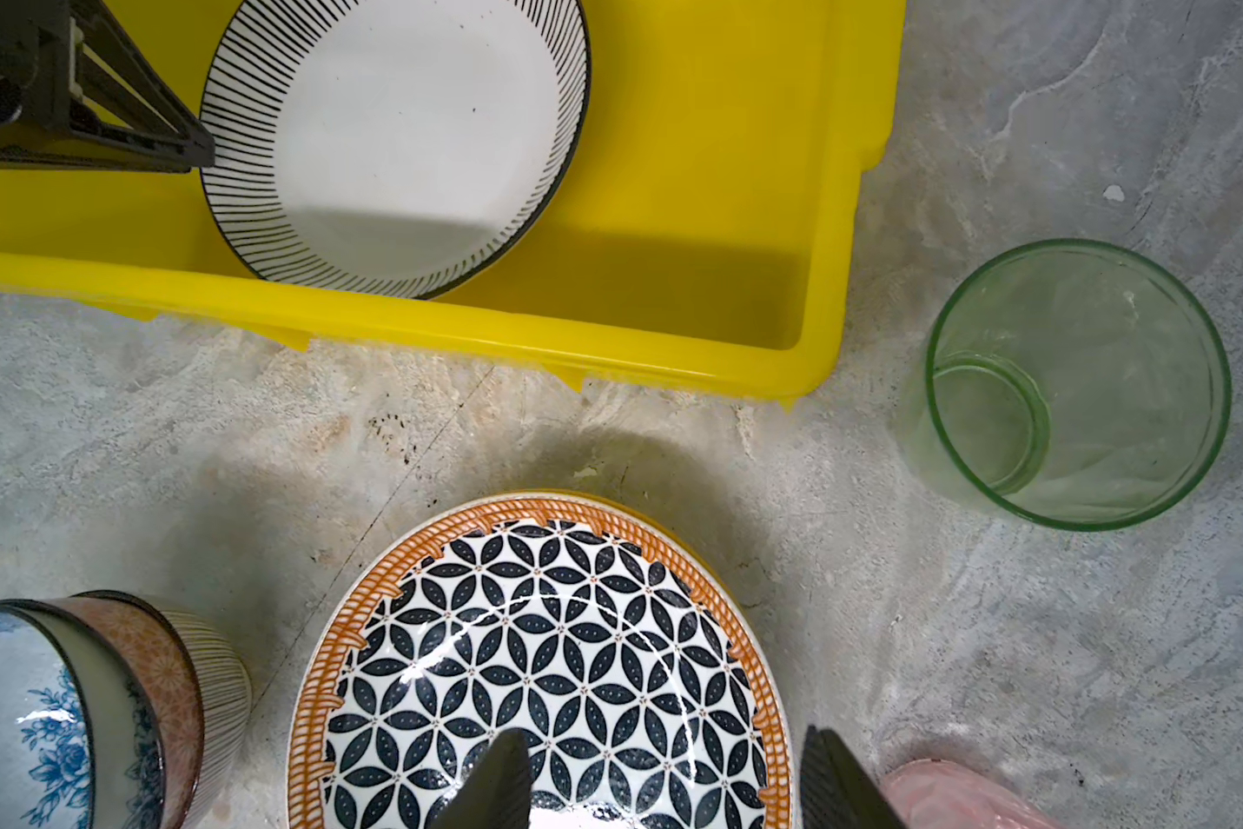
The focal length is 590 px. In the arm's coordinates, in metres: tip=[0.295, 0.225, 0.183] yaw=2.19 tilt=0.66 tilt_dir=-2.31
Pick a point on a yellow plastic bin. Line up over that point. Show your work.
Yellow plastic bin: at (677, 275)
Going straight down, the gripper lands at: (713, 630)
Offset right in the image ≈ -0.017 m
Offset up in the image ≈ 0.152 m
Image right, in the arm's axes = (cos(yaw), sin(yaw)) = (cos(2.19), sin(2.19)) = (-0.580, 0.814)
Image up, in the arm's axes = (-sin(yaw), cos(yaw)) = (-0.814, -0.580)
Move = offset right × image right + offset up × image up = -0.017 × (-0.580, 0.814) + 0.152 × (-0.814, -0.580) = (-0.114, -0.102) m
Goal = tip + move = (0.295, 0.225) + (-0.114, -0.102) = (0.181, 0.123) m
Length of the move = √((-0.114)² + (-0.102)²) = 0.153 m
Already lined up (within 0.02 m)? 0.153 ≥ 0.02, so no
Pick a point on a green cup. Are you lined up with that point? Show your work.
Green cup: at (1065, 405)
Going straight down, the gripper lands at: (713, 630)
Offset right in the image ≈ 0.147 m
Offset up in the image ≈ 0.083 m
Image right, in the arm's axes = (cos(yaw), sin(yaw)) = (cos(2.19), sin(2.19)) = (-0.580, 0.814)
Image up, in the arm's axes = (-sin(yaw), cos(yaw)) = (-0.814, -0.580)
Move = offset right × image right + offset up × image up = 0.147 × (-0.580, 0.814) + 0.083 × (-0.814, -0.580) = (-0.153, 0.072) m
Goal = tip + move = (0.295, 0.225) + (-0.153, 0.072) = (0.142, 0.297) m
Length of the move = √((-0.153)² + 0.072²) = 0.169 m
Lined up (within 0.02 m)? 0.169 ≥ 0.02, so no
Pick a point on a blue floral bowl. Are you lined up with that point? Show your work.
Blue floral bowl: at (10, 764)
Going straight down, the gripper lands at: (713, 630)
Offset right in the image ≈ -0.296 m
Offset up in the image ≈ -0.053 m
Image right, in the arm's axes = (cos(yaw), sin(yaw)) = (cos(2.19), sin(2.19)) = (-0.580, 0.814)
Image up, in the arm's axes = (-sin(yaw), cos(yaw)) = (-0.814, -0.580)
Move = offset right × image right + offset up × image up = -0.296 × (-0.580, 0.814) + (-0.053) × (-0.814, -0.580) = (0.215, -0.210) m
Goal = tip + move = (0.295, 0.225) + (0.215, -0.210) = (0.510, 0.015) m
Length of the move = √(0.215² + (-0.210)²) = 0.301 m
Lined up (within 0.02 m)? 0.301 ≥ 0.02, so no
